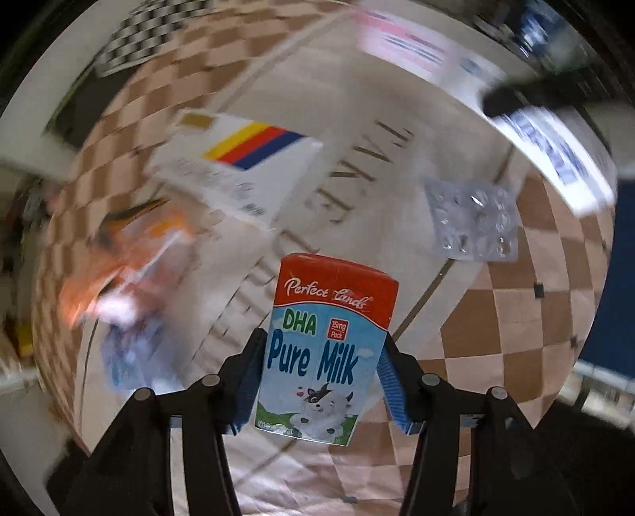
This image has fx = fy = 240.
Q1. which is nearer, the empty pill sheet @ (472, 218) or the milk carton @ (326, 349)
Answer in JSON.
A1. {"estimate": "milk carton"}

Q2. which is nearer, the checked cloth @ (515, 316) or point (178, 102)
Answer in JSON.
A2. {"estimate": "checked cloth @ (515, 316)"}

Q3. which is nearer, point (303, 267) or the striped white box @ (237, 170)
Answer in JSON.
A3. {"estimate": "point (303, 267)"}

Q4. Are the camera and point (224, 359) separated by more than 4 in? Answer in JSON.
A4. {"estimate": true}

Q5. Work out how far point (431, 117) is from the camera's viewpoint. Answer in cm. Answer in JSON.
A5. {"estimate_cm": 15}

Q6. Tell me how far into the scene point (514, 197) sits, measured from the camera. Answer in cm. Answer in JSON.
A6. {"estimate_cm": 14}

